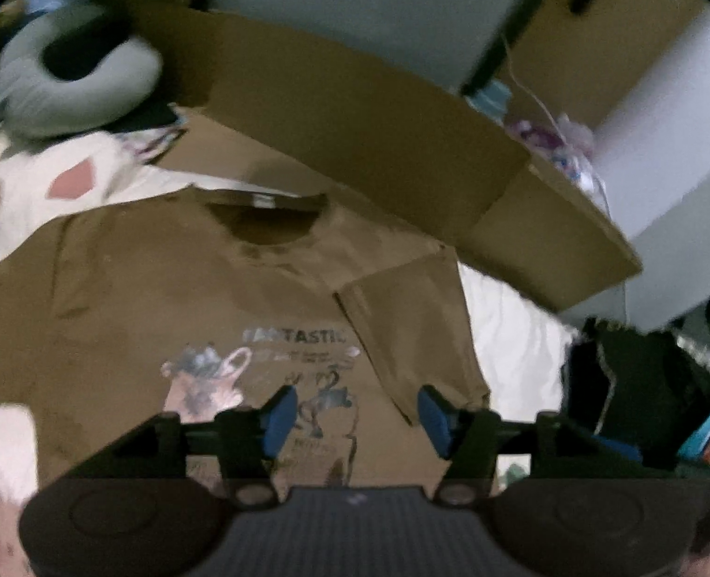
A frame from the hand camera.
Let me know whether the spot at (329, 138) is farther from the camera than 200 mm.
yes

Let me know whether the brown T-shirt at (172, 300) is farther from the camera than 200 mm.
yes

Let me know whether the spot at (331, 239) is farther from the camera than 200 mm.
yes

